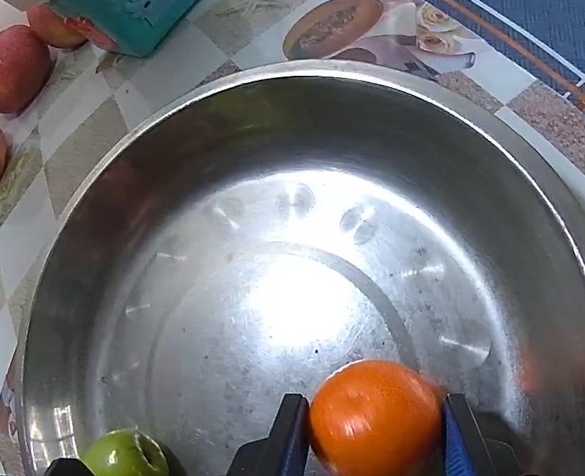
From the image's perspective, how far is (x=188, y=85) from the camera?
0.224 meters

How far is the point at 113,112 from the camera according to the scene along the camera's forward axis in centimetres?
24.5

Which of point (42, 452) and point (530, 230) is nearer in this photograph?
point (530, 230)

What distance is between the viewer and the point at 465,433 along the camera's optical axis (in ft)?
0.290

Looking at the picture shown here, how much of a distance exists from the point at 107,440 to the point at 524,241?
0.161m

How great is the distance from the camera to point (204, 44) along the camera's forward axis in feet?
0.765

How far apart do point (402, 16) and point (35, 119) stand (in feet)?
0.923

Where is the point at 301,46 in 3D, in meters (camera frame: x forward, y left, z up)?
(0.200, -0.001, 0.094)

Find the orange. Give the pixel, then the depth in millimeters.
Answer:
(377, 423), 98 millimeters

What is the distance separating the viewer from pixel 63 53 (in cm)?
32.6

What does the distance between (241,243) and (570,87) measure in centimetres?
14.9

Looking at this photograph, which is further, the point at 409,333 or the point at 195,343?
the point at 195,343

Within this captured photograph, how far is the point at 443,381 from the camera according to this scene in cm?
12.8

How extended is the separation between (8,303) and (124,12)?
0.189 m

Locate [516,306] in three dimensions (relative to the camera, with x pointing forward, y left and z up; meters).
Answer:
(0.120, -0.069, -0.020)

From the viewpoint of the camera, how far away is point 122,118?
0.785 feet

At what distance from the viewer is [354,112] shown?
0.148 meters

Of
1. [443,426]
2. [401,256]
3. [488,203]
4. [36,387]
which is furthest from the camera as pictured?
[36,387]
